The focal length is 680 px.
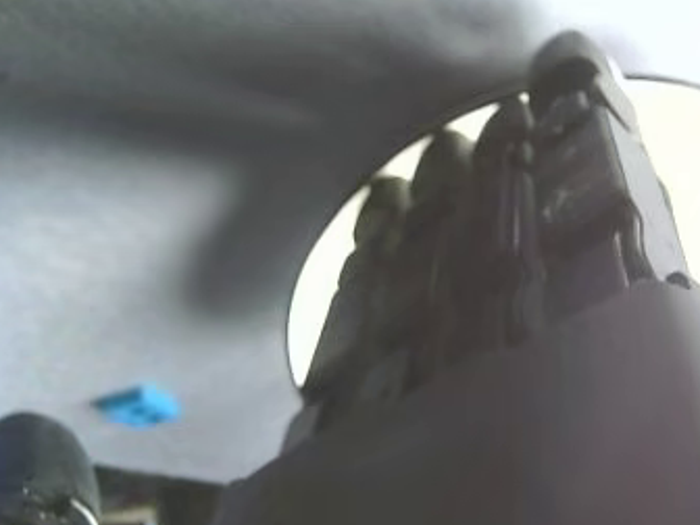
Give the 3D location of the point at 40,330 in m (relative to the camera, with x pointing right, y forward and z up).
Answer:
(-0.121, 0.264, -0.026)

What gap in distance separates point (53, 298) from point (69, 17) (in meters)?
0.131

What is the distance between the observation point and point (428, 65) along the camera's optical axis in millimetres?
182

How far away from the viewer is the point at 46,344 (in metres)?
0.275

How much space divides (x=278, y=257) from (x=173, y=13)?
0.398 feet

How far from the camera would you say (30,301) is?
0.788ft

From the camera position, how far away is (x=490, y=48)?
0.183m

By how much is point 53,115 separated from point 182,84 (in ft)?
0.103

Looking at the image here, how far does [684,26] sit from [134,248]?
178 millimetres

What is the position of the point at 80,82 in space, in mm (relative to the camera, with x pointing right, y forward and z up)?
(-62, 157, 41)

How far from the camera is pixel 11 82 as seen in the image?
15.2 centimetres

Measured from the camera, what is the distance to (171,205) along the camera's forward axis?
21.0 cm

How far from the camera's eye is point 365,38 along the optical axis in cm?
16.8

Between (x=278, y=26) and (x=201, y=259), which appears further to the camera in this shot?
(x=201, y=259)

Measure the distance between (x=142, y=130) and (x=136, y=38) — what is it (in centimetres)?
3.1

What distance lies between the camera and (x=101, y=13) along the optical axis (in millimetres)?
142

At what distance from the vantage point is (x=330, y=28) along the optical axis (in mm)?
162

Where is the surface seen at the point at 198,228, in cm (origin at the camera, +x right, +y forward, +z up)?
(-5.0, 22.4, 1.1)

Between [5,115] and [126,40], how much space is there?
36 mm
